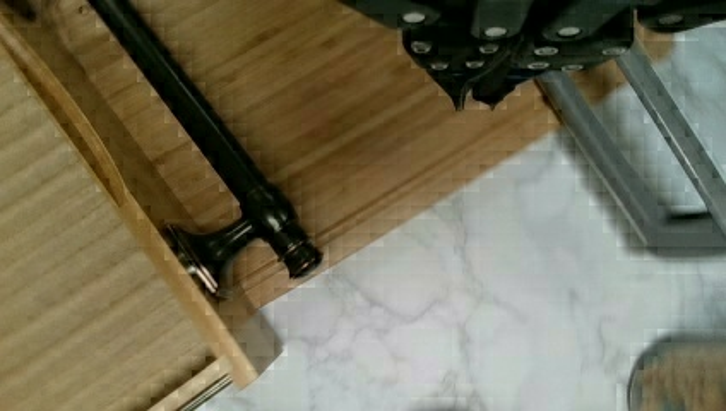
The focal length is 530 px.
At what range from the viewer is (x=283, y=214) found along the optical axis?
32.1 centimetres

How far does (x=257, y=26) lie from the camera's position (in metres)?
0.404

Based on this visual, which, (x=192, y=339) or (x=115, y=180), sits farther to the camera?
(x=192, y=339)

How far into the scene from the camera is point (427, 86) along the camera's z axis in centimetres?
40.1

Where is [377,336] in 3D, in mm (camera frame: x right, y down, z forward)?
(5, 102, 396)

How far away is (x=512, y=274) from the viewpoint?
0.403 m

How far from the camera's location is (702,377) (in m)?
0.331

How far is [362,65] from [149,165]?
0.565 ft

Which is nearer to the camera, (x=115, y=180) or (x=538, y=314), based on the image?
(x=115, y=180)

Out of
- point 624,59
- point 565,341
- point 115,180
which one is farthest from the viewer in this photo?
point 565,341

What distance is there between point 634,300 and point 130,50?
0.398m

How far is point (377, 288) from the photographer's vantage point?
40.0 cm

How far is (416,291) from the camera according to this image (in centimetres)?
40.0

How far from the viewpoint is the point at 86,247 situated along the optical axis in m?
0.381

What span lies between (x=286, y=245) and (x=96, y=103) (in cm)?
17.3

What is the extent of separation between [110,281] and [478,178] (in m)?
0.281

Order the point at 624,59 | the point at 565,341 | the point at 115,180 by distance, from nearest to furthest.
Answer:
the point at 115,180 < the point at 624,59 < the point at 565,341

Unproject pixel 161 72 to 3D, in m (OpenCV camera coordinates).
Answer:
(-0.131, -0.080, 0.331)

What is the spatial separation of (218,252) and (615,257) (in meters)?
0.293

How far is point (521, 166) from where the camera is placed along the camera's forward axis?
411mm

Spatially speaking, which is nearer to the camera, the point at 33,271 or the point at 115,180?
the point at 115,180

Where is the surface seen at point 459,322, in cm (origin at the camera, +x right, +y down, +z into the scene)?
(6.7, 9.2, 39.8)

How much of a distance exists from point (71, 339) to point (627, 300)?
1.339 feet
